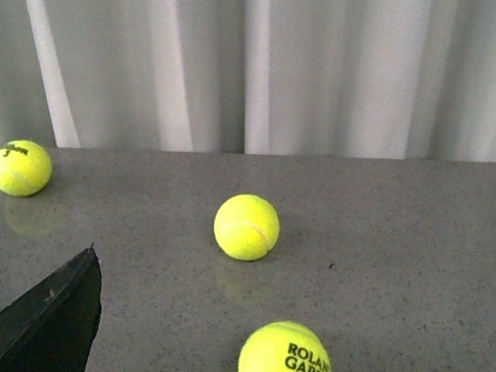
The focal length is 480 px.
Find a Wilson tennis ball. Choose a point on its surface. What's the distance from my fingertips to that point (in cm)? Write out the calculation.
Where the fingertips would meet: pixel (291, 265), depth ≈ 10.0 cm
Wilson tennis ball: pixel (21, 164), depth ≈ 57.6 cm
Forward = object depth - fingertip depth = 57.6 - 10.0 = 47.6 cm
Right of the fingertips ≈ -28.8 cm
Down from the fingertips ≈ -1.4 cm
Straight-line distance = sqrt(forward^2 + right^2 + down^2) = sqrt(47.6^2 + (-28.8)^2 + (-1.4)^2) = 55.7 cm
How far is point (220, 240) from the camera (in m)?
0.494
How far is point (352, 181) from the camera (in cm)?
65.7
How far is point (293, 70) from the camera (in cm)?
64.7
